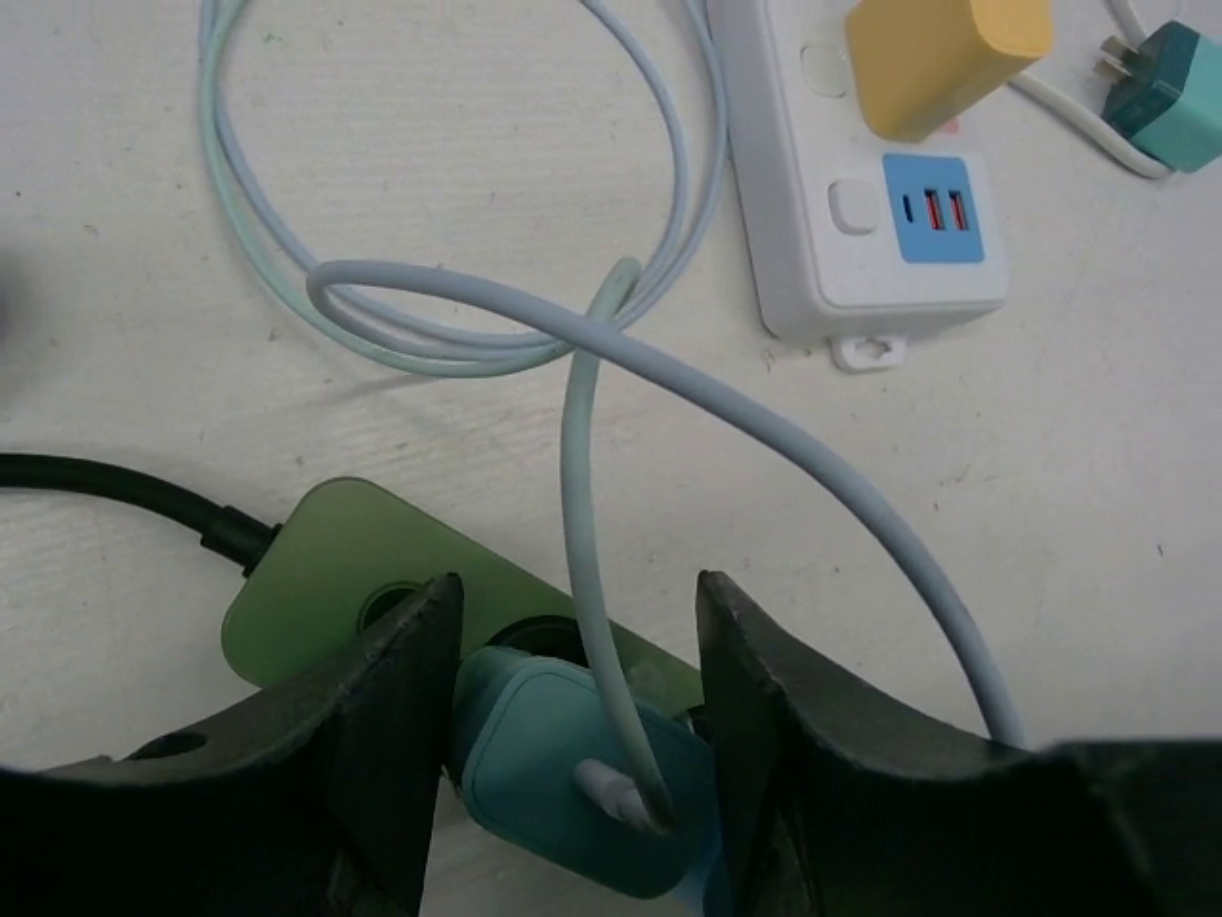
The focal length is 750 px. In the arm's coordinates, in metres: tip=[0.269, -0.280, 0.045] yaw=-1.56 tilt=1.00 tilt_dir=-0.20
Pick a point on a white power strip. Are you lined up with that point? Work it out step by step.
White power strip: pixel (871, 234)
Where the gripper would land if it went straight down: (549, 583)
Offset right in the image ≈ 0.090 m
Offset up in the image ≈ 0.098 m
Image right, in the arm's axes = (cos(yaw), sin(yaw)) = (cos(-1.56), sin(-1.56)) = (0.011, -1.000)
Image up, in the arm's axes = (-sin(yaw), cos(yaw)) = (1.000, 0.011)
Move = offset right × image right + offset up × image up = 0.090 × (0.011, -1.000) + 0.098 × (1.000, 0.011) = (0.099, -0.089) m
New position = tip + move = (0.269, -0.280) + (0.099, -0.089) = (0.368, -0.369) m
Length of the move = √(0.099² + (-0.089)²) = 0.133 m
Lined up (within 0.02 m)? 0.133 ≥ 0.02, so no
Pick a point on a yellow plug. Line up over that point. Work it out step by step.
Yellow plug: pixel (930, 58)
Where the gripper would land if it went straight down: (549, 583)
Offset right in the image ≈ 0.090 m
Offset up in the image ≈ 0.135 m
Image right, in the arm's axes = (cos(yaw), sin(yaw)) = (cos(-1.56), sin(-1.56)) = (0.011, -1.000)
Image up, in the arm's axes = (-sin(yaw), cos(yaw)) = (1.000, 0.011)
Move = offset right × image right + offset up × image up = 0.090 × (0.011, -1.000) + 0.135 × (1.000, 0.011) = (0.136, -0.089) m
New position = tip + move = (0.269, -0.280) + (0.136, -0.089) = (0.405, -0.369) m
Length of the move = √(0.136² + (-0.089)²) = 0.163 m
Lined up before the move (within 0.02 m)? 0.163 ≥ 0.02, so no
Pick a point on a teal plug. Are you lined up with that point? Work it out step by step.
Teal plug: pixel (1165, 104)
Where the gripper would land if it went straight down: (549, 583)
Offset right in the image ≈ 0.245 m
Offset up in the image ≈ 0.182 m
Image right, in the arm's axes = (cos(yaw), sin(yaw)) = (cos(-1.56), sin(-1.56)) = (0.011, -1.000)
Image up, in the arm's axes = (-sin(yaw), cos(yaw)) = (1.000, 0.011)
Move = offset right × image right + offset up × image up = 0.245 × (0.011, -1.000) + 0.182 × (1.000, 0.011) = (0.185, -0.243) m
New position = tip + move = (0.269, -0.280) + (0.185, -0.243) = (0.454, -0.523) m
Length of the move = √(0.185² + (-0.243)²) = 0.305 m
Lined up (within 0.02 m)? 0.305 ≥ 0.02, so no
